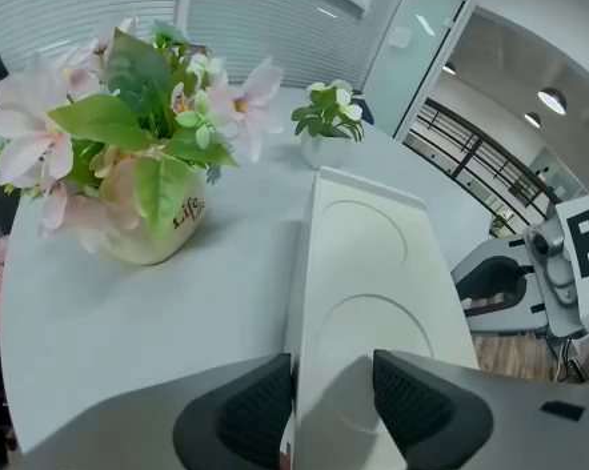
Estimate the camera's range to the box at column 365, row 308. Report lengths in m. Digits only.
0.112
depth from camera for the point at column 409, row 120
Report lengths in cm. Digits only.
174.3
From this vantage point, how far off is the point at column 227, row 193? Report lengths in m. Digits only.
0.275
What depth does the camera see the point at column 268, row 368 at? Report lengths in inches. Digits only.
2.9
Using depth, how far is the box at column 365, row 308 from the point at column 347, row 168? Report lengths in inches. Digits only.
13.5
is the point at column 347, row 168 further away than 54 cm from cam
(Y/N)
N.
